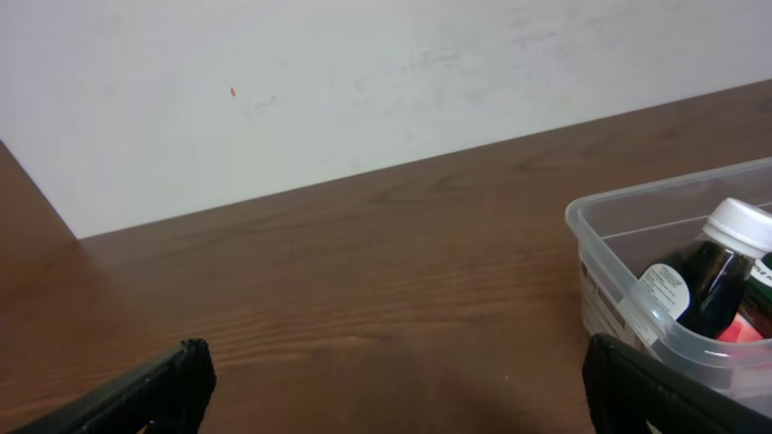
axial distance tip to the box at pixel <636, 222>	16.7 centimetres
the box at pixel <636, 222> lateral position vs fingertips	right: 17.0 centimetres
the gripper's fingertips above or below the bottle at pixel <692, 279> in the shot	below
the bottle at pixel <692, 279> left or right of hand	right
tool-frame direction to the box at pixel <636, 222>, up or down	down
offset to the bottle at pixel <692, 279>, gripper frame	right: 16.5 centimetres, down: 5.0 centimetres and forward: 10.3 centimetres
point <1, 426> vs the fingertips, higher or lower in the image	lower
